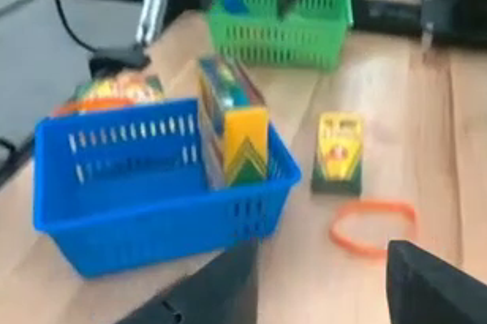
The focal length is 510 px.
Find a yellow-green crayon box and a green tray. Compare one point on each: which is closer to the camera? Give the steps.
Yellow-green crayon box: pixel (233, 109), depth ≈ 29.1 cm
Green tray: pixel (299, 40), depth ≈ 52.6 cm
Compare the depths: 29.1 < 52.6
Answer: yellow-green crayon box
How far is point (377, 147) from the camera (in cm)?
44.1
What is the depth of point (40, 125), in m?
0.34
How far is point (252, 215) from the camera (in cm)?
32.2
